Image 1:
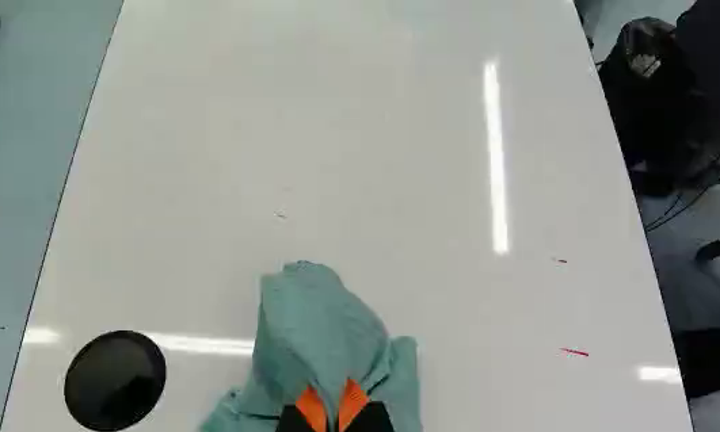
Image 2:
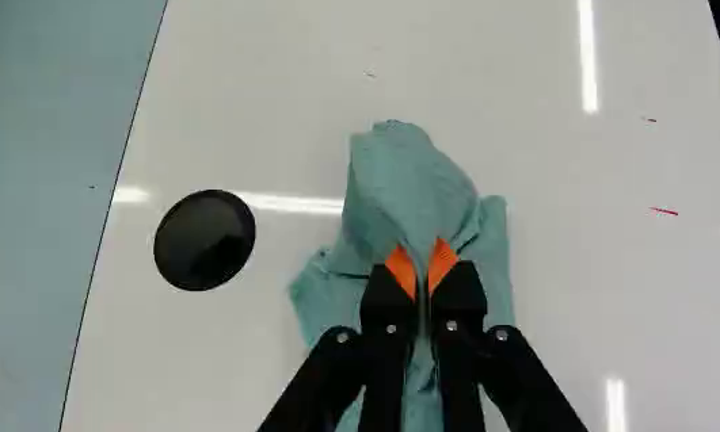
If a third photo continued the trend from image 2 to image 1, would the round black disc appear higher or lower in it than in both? lower
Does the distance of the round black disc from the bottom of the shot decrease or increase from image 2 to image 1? decrease
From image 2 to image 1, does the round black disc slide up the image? no
